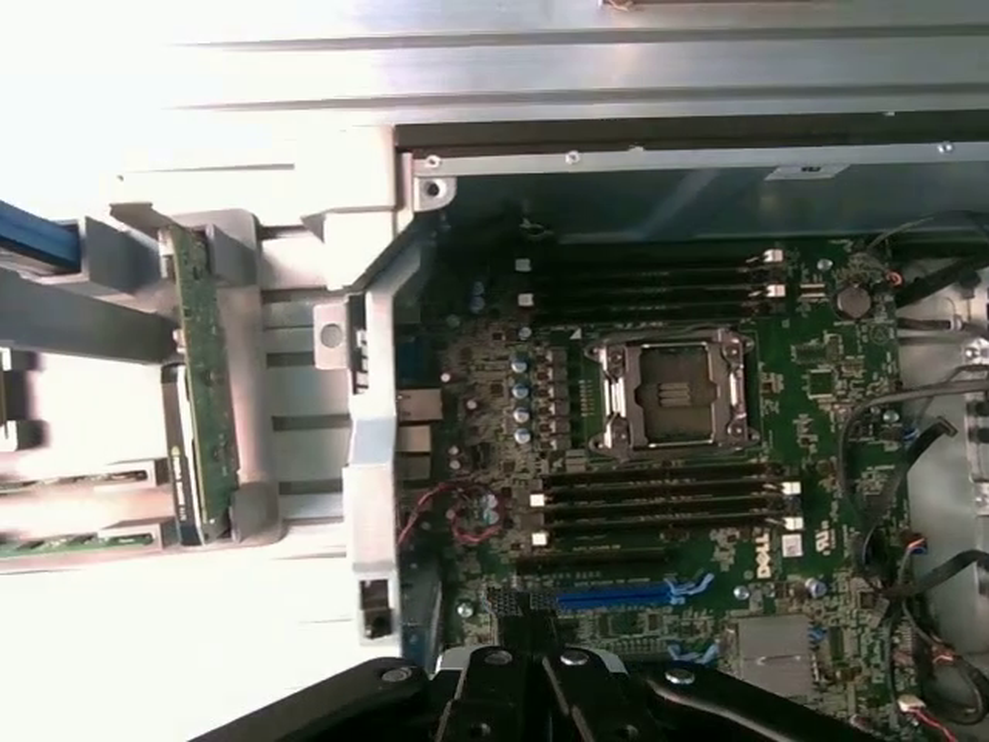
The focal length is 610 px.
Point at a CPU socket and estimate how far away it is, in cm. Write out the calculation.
Pixel: (674, 382)
Edge pixels: (605, 397), (744, 390)
Apparent span = sqrt((744 - 605)^2 + (397 - 390)^2) = 139 px
Actual span: about 8.4 cm
Distance from the camera = focal length * actual span / apparent span = 610 * 8.4 / 139 = 36.9 cm
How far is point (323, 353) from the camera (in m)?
0.23
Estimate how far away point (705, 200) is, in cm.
29.5
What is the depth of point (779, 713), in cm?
8.8
